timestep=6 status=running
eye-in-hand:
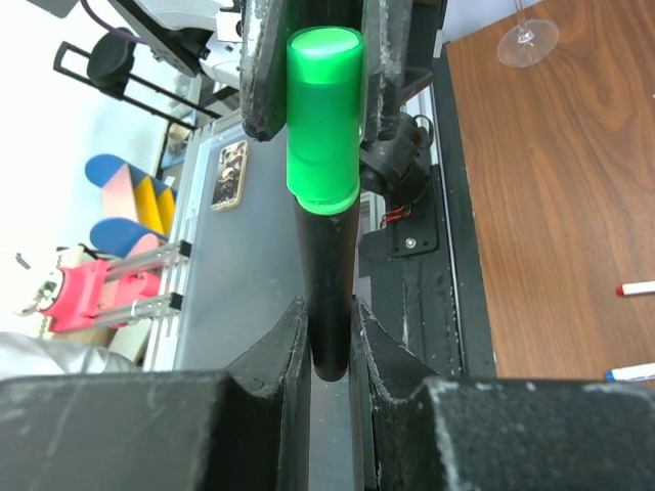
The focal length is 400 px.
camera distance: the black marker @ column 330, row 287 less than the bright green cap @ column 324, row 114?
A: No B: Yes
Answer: A
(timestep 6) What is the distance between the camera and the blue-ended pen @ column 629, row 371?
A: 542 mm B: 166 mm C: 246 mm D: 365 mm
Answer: D
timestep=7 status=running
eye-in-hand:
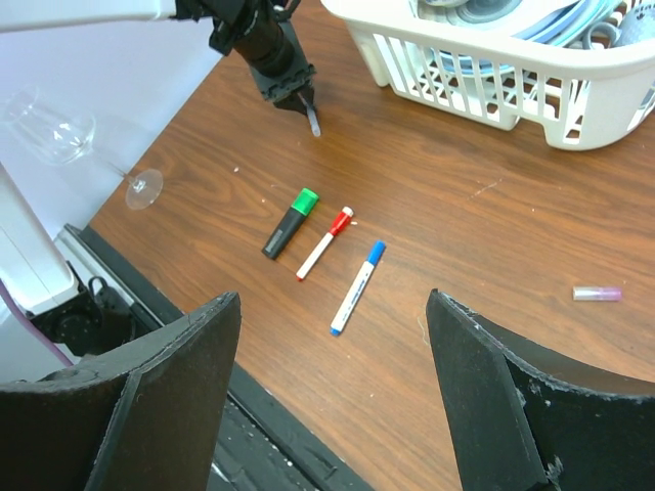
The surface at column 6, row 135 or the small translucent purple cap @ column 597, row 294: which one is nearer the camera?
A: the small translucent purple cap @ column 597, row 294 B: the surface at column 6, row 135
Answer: A
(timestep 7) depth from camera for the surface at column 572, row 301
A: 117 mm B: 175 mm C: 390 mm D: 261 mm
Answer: C
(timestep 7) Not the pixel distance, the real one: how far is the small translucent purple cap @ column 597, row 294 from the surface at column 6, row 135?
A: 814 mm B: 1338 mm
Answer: A
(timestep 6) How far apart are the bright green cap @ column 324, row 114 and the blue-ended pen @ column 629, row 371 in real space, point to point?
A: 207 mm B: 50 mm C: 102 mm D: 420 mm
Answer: D
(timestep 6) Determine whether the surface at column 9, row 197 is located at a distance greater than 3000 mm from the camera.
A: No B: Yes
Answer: A
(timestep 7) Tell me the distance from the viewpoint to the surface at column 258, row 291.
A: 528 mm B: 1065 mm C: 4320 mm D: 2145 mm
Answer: A
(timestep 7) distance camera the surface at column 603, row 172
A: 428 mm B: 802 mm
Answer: A
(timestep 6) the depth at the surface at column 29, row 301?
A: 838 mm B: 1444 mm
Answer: A
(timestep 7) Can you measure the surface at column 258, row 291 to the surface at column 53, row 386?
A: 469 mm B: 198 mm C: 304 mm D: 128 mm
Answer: A
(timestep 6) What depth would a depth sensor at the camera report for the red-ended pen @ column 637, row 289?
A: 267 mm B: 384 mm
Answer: B
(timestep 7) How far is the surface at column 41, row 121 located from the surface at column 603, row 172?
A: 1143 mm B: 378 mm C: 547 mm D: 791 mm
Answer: D
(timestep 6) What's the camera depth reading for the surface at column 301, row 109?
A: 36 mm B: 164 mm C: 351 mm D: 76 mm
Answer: D
